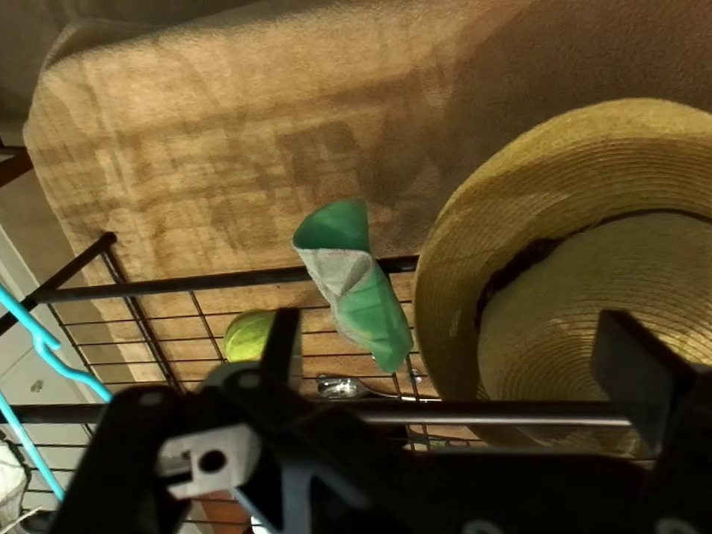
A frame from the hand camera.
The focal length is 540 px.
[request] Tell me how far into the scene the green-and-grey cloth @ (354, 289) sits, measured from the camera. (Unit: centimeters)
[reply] 45.6 cm
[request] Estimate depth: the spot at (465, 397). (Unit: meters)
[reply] 0.465 m
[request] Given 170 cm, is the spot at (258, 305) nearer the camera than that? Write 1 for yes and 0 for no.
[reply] 1
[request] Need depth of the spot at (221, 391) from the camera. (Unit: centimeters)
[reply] 11.2 cm
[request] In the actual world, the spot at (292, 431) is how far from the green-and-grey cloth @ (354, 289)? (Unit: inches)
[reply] 14.3 in
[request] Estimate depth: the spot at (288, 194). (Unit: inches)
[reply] 25.0 in
